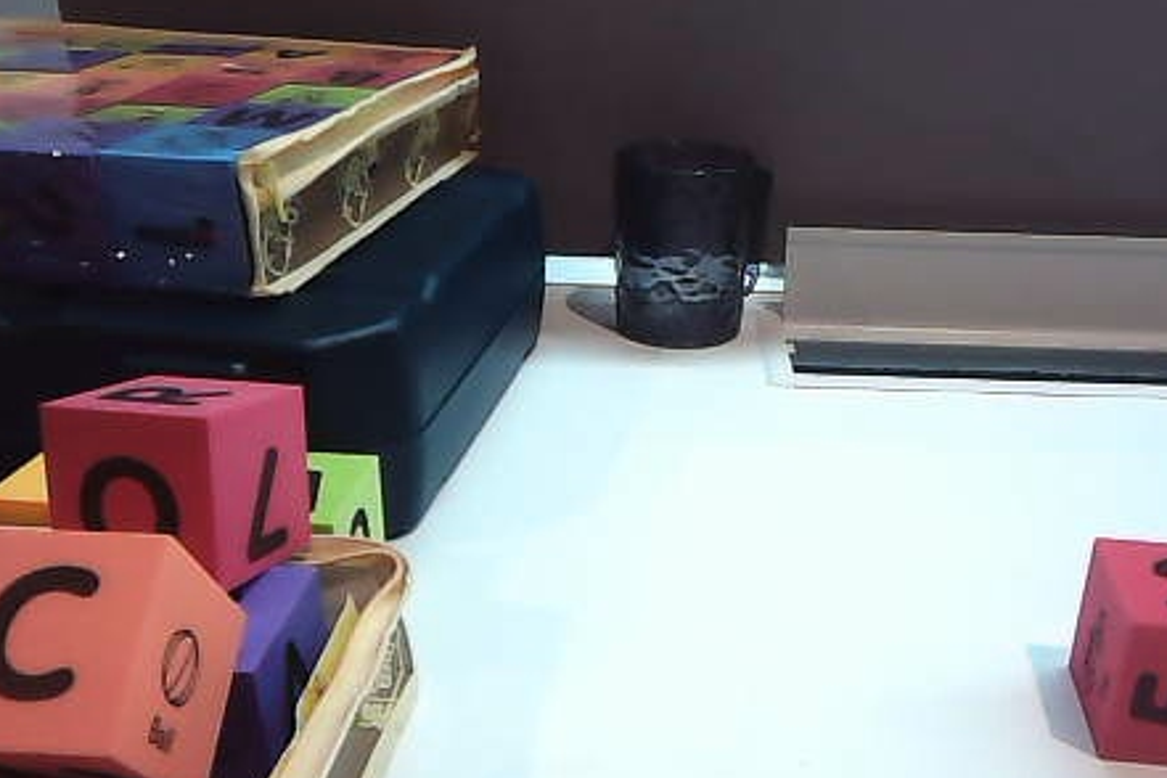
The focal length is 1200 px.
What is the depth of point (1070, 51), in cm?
68.6
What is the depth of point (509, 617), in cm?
42.9
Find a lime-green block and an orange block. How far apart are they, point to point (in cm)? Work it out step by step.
Lime-green block: pixel (347, 506), depth ≈ 40.3 cm
Orange block: pixel (78, 652), depth ≈ 26.1 cm
Gap across the image ≈ 3.4 cm
Depth gap = 40.3 - 26.1 = 14.2 cm
Straight-line distance = √(gap across the image² + depth gap²) = √(3.4² + 14.2²) = 14.6 cm
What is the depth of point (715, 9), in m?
0.681
